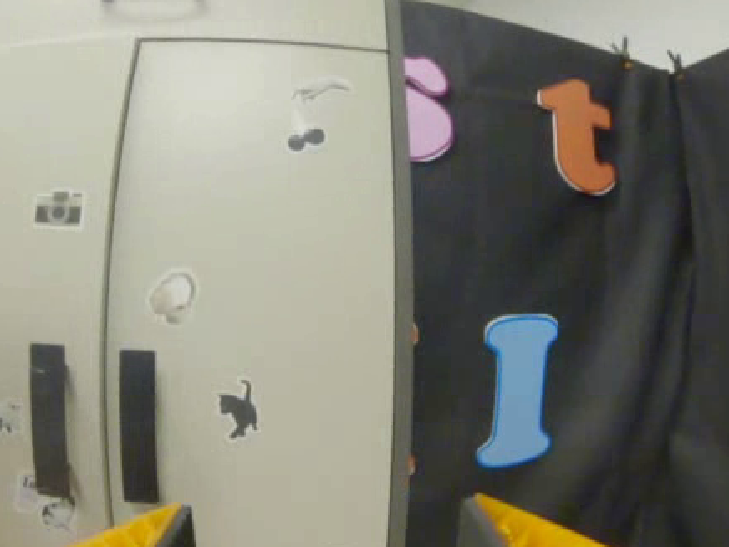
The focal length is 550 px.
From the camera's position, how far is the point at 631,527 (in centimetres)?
96.7

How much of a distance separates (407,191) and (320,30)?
0.222 m

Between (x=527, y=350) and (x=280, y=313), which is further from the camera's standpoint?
(x=527, y=350)

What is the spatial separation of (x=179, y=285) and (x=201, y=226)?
0.061 m

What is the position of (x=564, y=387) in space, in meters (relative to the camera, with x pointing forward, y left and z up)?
(0.930, -0.375, -0.236)

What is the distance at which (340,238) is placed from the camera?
47.5 cm

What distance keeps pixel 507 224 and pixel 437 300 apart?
8.23 inches

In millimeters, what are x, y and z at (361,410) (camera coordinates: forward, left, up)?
(455, 1, -136)

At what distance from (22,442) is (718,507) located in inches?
47.10

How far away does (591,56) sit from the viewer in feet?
3.534

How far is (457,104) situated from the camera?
93.7 cm

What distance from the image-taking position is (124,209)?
17.12 inches

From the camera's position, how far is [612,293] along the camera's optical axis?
983 millimetres

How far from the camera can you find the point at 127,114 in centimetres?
44.9

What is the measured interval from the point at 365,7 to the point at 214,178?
28.9cm

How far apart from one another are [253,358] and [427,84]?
0.708m

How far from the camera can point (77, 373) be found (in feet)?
1.324

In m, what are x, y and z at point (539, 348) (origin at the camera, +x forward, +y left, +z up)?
(0.921, -0.316, -0.151)

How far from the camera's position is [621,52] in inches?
44.07

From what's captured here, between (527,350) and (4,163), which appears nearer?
(4,163)

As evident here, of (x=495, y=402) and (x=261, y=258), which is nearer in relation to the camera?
(x=261, y=258)
